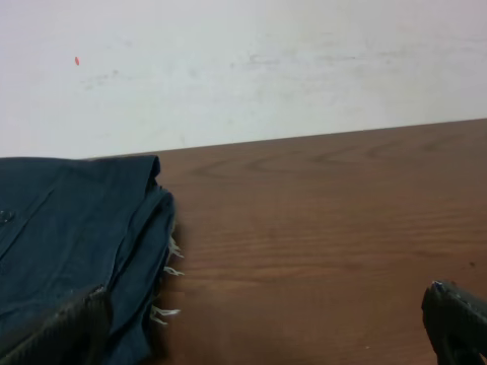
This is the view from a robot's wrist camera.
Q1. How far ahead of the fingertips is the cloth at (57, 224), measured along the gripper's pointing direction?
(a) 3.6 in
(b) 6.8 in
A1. b

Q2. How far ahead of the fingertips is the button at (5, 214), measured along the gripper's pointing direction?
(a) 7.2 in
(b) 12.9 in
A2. a

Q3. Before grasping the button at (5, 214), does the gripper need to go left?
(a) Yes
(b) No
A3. a

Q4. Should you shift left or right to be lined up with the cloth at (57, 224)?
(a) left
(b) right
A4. a

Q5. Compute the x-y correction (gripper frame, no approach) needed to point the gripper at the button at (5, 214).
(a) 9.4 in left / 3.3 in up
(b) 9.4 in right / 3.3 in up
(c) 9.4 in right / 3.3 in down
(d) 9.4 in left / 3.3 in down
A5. d

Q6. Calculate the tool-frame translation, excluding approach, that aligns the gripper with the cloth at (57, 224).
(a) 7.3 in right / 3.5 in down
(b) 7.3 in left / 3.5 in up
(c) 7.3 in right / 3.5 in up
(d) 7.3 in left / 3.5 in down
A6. d

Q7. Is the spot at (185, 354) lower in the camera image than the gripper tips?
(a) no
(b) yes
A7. b

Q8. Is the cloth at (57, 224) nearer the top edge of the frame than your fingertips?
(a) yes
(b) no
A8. a

